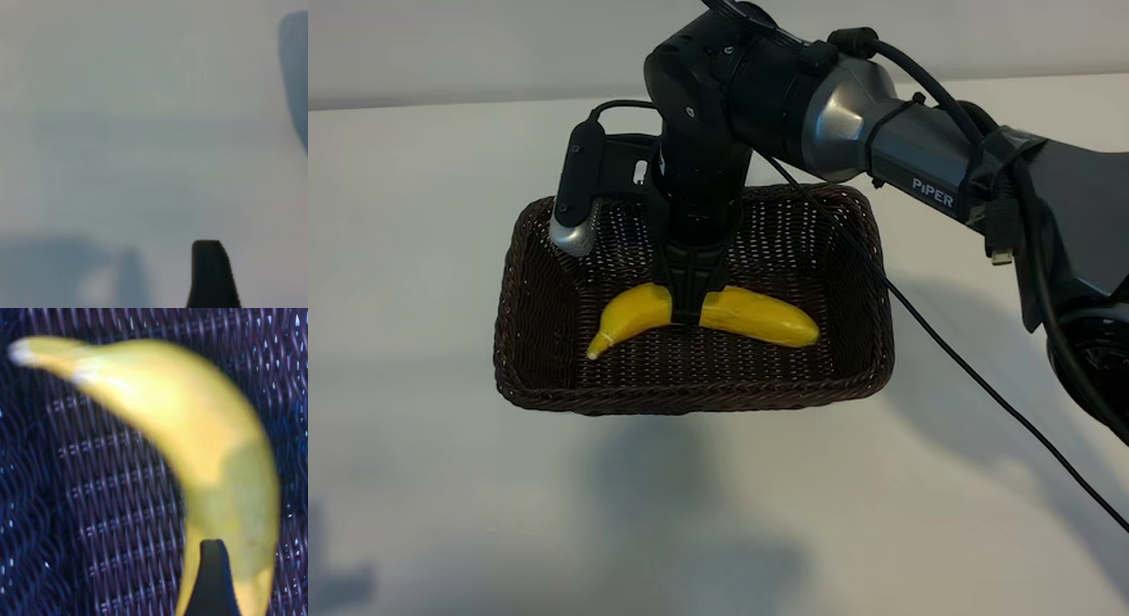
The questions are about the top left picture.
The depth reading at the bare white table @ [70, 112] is 33.5cm.
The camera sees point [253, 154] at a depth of 32.5cm.
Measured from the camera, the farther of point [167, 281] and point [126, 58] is point [126, 58].
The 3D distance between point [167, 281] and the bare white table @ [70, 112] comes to 15.6cm.
